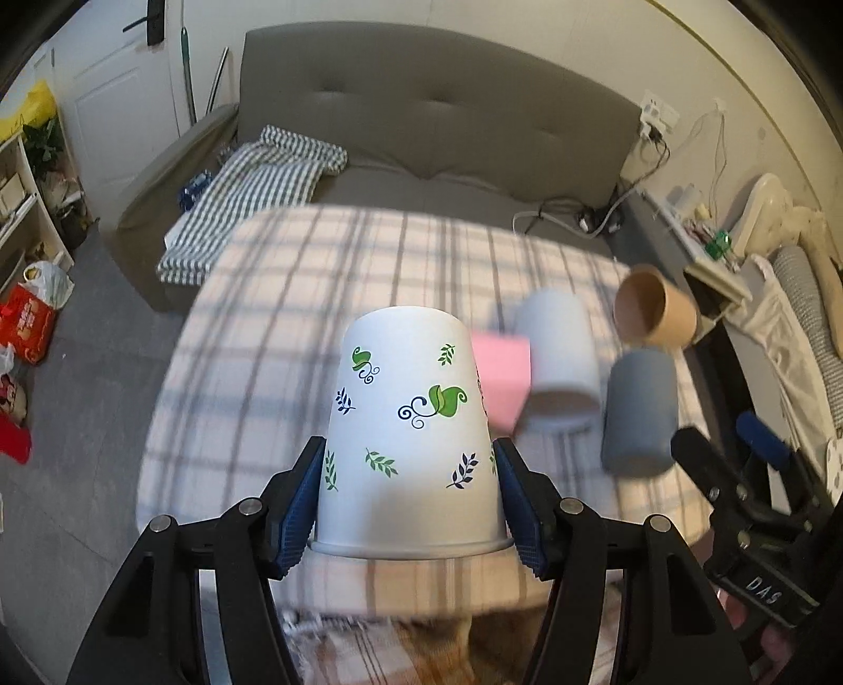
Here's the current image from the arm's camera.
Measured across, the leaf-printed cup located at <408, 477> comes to five centimetres.
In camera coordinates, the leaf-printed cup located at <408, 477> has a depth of eight centimetres.
